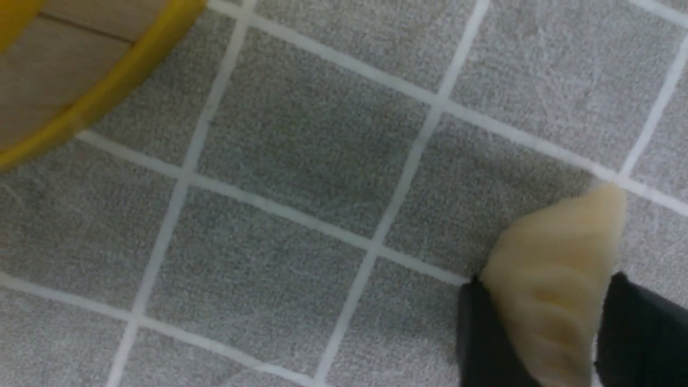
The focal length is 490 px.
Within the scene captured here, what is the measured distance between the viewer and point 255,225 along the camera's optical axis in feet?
0.397

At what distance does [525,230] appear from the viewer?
118 mm

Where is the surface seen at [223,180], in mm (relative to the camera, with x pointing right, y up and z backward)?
(-32, 5, -119)

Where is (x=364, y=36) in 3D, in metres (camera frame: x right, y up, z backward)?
(0.002, 0.039, -0.114)

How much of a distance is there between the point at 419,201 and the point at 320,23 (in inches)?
1.91

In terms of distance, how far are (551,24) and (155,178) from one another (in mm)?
101

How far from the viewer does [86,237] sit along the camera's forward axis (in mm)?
119

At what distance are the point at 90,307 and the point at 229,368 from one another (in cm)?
3.8

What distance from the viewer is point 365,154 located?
0.391 ft

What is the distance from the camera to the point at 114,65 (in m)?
0.096

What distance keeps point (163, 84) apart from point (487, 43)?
0.251ft

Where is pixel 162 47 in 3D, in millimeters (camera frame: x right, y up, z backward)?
(-42, 34, -107)

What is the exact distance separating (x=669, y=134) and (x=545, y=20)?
0.043 metres

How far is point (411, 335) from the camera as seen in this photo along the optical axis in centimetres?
12.8

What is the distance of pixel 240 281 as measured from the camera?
4.86 inches

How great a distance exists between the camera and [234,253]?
12.2cm

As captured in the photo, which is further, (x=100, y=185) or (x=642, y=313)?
(x=100, y=185)

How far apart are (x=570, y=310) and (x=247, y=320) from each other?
0.253 ft

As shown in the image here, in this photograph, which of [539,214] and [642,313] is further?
[539,214]

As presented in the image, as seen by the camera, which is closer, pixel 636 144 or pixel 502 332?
pixel 502 332

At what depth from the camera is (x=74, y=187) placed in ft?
0.385
